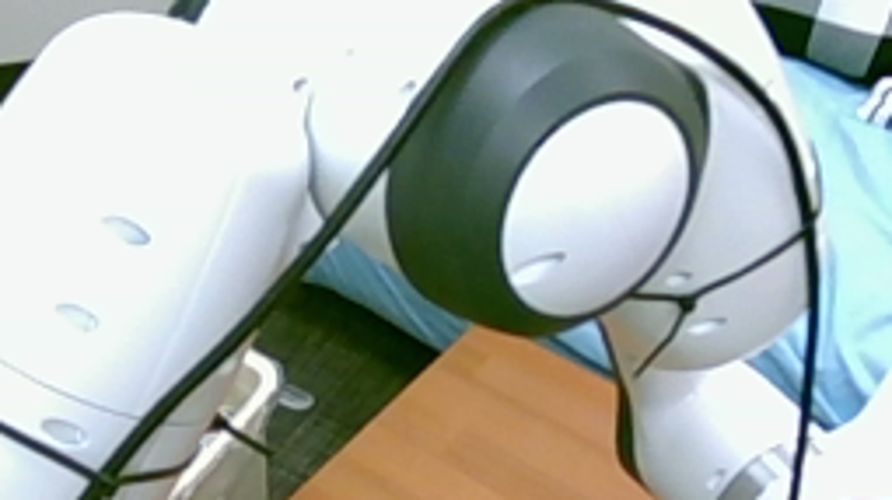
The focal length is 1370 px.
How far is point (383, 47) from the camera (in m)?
0.421
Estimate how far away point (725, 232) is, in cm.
51.2
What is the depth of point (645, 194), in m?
0.395
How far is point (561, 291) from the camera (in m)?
0.403
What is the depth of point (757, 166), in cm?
49.8
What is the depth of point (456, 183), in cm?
39.0
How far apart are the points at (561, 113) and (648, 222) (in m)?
0.044
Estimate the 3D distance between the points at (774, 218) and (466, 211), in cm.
17.8
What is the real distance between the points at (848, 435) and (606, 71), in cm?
41.5
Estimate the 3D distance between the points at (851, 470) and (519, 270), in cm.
39.4
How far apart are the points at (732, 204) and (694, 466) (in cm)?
28.5
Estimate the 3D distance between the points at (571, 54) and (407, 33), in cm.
5.5
